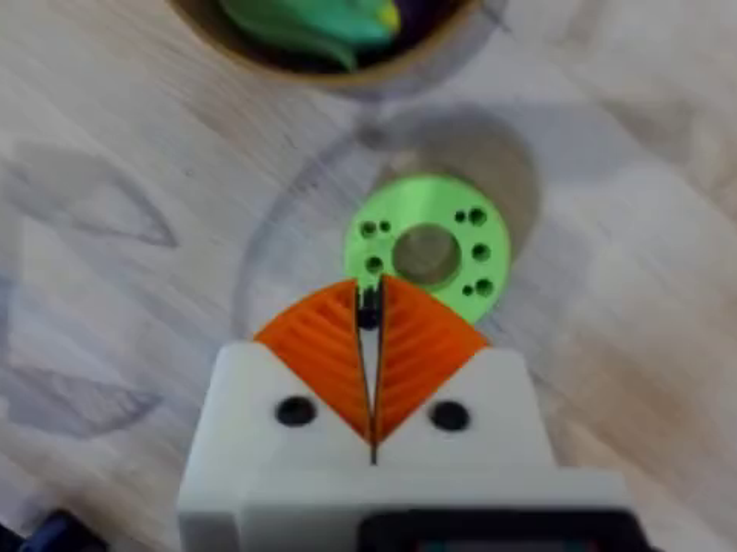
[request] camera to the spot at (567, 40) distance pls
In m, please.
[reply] 0.288 m
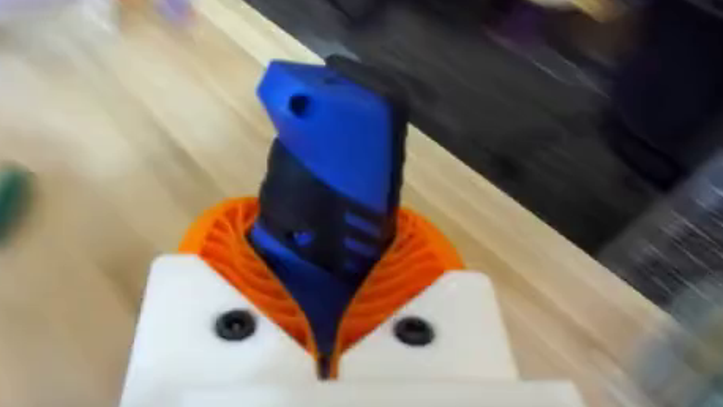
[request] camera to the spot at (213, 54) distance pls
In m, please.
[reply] 0.774 m
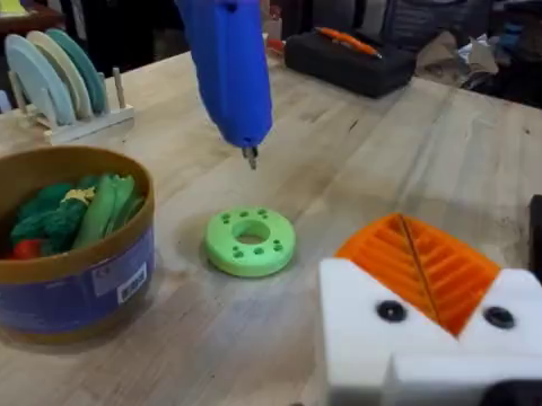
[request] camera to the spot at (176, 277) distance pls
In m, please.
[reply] 0.375 m
